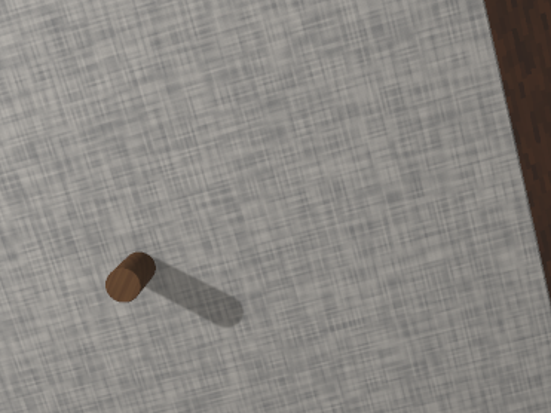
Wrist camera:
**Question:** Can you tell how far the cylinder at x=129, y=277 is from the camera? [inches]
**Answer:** 15.7 in

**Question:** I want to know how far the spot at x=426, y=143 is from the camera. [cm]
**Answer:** 41.9 cm

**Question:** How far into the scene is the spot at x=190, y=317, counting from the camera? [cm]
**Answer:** 45.0 cm

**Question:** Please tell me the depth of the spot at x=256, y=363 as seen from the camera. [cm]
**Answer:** 45.5 cm

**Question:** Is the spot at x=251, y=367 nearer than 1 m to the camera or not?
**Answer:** yes

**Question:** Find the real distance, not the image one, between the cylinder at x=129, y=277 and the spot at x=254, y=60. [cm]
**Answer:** 17.5 cm

